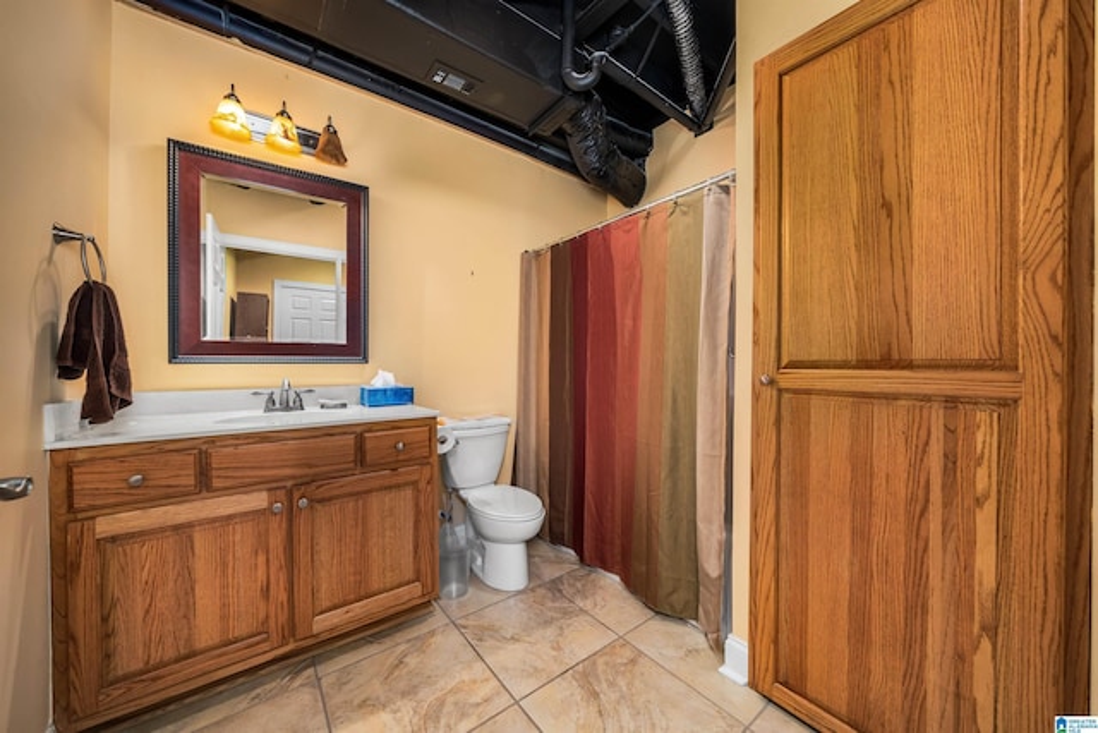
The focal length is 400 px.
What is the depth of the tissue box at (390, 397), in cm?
188.3
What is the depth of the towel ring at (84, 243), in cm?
114.4
